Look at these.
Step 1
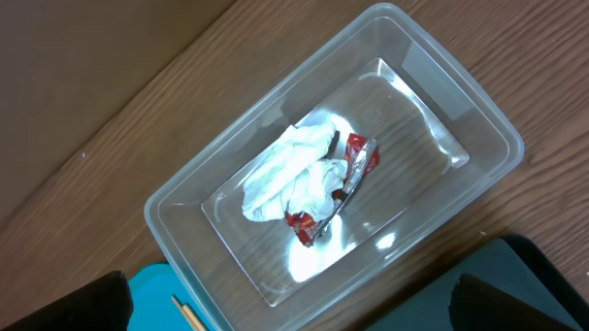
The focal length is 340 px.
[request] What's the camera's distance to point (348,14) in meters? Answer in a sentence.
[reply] Its depth is about 0.412 meters.
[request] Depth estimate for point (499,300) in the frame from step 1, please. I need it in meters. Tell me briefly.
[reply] Close to 0.075 meters.
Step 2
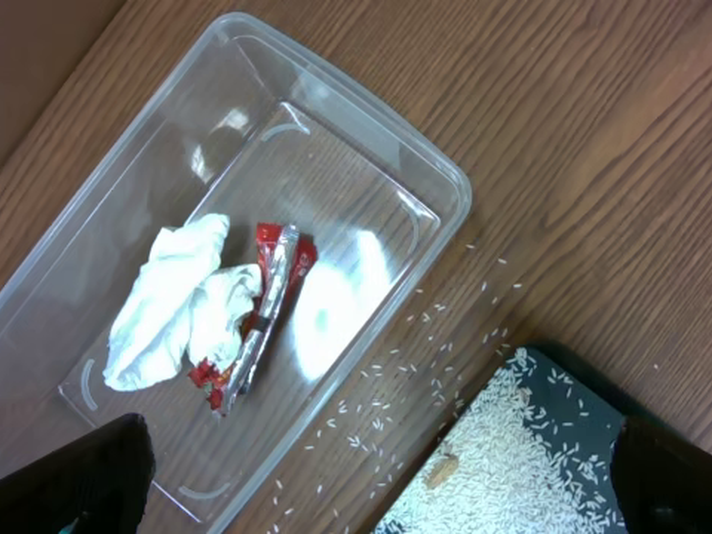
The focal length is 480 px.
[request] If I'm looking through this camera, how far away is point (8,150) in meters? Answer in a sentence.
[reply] I'd say 0.401 meters.
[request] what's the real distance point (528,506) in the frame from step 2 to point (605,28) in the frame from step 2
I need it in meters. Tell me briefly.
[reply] ~0.346 meters
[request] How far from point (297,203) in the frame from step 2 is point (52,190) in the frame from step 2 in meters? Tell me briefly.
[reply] 0.204 meters or so.
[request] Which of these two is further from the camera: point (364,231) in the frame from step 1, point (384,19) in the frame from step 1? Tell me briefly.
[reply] Looks like point (364,231) in the frame from step 1.
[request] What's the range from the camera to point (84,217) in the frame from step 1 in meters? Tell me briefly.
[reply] Somewhere near 0.469 meters.
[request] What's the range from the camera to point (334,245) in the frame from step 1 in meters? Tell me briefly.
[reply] 0.395 meters or so.
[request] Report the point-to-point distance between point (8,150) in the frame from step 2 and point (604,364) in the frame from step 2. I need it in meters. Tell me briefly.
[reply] Roughly 0.489 meters in a straight line.
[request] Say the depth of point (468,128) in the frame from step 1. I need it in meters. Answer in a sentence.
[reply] That's 0.332 meters.
